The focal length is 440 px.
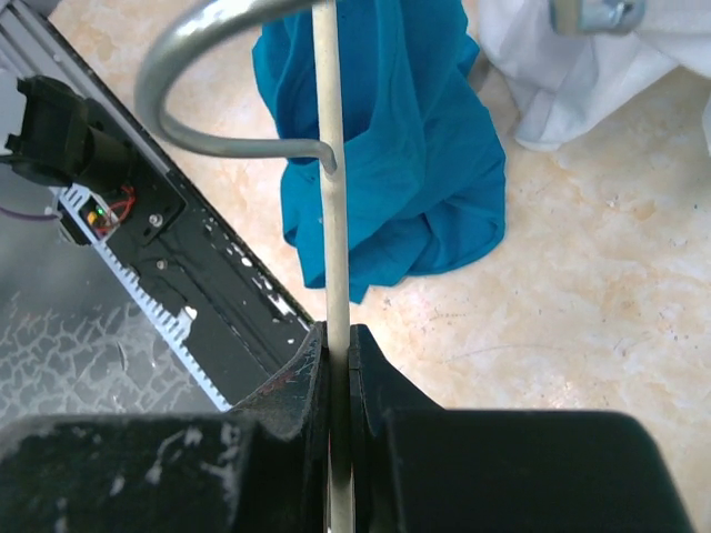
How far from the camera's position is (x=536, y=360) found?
377 millimetres

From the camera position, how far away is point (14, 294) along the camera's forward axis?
1.727 ft

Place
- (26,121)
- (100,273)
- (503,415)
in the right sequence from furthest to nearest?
(100,273) > (26,121) > (503,415)

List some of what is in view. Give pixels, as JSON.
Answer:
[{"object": "silver hook", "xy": [169, 63]}, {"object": "t-shirt", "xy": [400, 156]}]

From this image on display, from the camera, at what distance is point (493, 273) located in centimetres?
39.2

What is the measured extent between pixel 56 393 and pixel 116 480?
58.3cm

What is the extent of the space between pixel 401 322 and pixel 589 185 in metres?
0.205

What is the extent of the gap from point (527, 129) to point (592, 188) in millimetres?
84

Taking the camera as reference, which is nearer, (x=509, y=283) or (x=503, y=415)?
(x=503, y=415)

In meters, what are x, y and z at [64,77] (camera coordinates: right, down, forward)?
(-0.366, -0.243, 0.542)

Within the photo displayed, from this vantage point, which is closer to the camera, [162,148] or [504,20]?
[504,20]

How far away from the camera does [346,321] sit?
121 mm

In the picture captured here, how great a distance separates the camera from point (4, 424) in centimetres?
51.0

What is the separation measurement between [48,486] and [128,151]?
1.762 ft

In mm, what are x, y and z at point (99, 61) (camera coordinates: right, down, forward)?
(-317, -258, 532)

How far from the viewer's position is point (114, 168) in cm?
46.5

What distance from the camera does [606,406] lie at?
0.360m

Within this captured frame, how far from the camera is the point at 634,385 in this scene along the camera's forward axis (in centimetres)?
35.6
